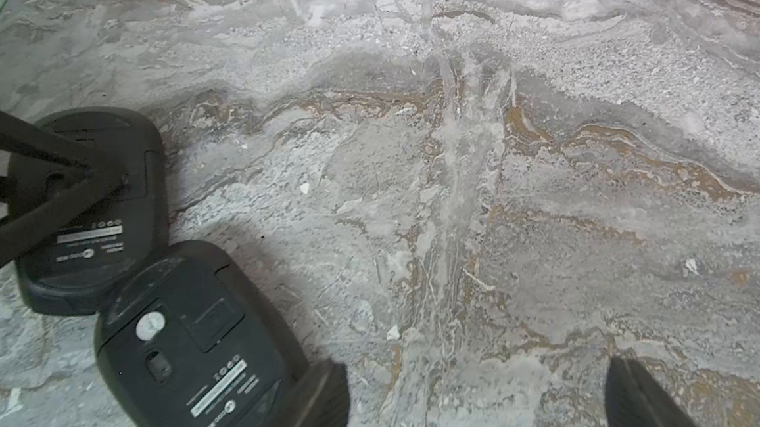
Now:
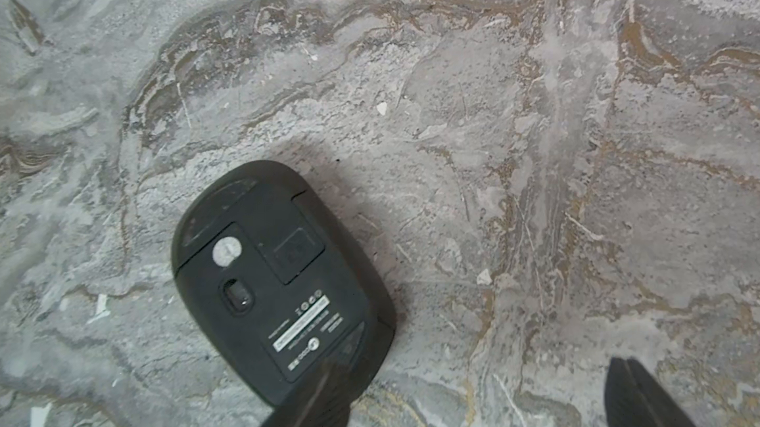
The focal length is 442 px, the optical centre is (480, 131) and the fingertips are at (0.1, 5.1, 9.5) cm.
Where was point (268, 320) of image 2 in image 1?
[187, 388]
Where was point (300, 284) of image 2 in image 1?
[219, 351]
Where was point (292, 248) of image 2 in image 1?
[214, 318]
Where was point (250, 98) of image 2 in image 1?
[181, 185]
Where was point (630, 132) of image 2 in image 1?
[515, 196]
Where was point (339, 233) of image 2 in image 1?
[260, 303]
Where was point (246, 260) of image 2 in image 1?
[168, 333]
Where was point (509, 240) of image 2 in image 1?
[415, 297]
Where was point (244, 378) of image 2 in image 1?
out of view
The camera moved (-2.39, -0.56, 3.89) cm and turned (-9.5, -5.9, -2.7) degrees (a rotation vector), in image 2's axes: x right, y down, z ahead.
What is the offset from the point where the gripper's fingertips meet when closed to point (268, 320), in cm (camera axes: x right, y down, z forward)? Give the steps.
Same point in image 1: (187, 388)
Lens distortion: small, but non-square pixels can throw off triangulation
Estimated depth ≈ 16.2 cm
Right of the camera ≈ -7.8 cm
Down from the camera ≈ 6.5 cm
Offset = (right, down, depth) - fingertips = (-7.8, 6.5, 16.2) - (0.1, 5.1, 9.5) = (-7.9, 1.4, 6.7) cm
Between the fingers? no
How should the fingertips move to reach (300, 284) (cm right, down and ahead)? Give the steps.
Same point in image 1: (219, 351)
Lens distortion: small, but non-square pixels can throw off triangulation
Estimated depth ≈ 16.6 cm
Right of the camera ≈ -6.8 cm
Down from the camera ≈ 5.4 cm
Offset = (right, down, depth) - fingertips = (-6.8, 5.4, 16.6) - (0.1, 5.1, 9.5) = (-6.9, 0.3, 7.1) cm
Between the fingers? no
